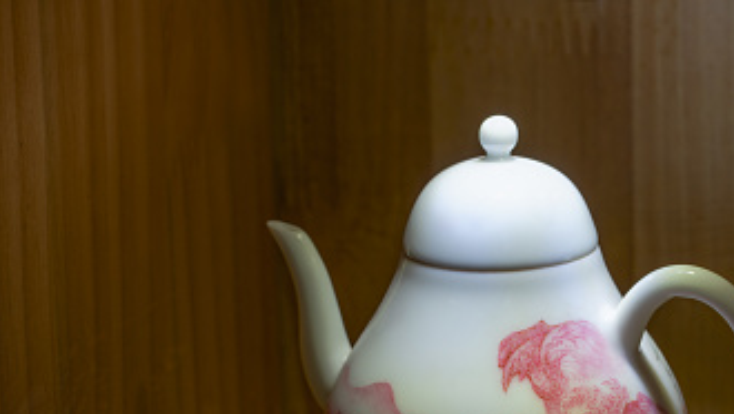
[INFO] the teapot lid - width: 0.053 metres
[INFO] the teapot spout overall length: 0.057 metres
[INFO] the teapot lid distance from viewpoint: 0.706 metres
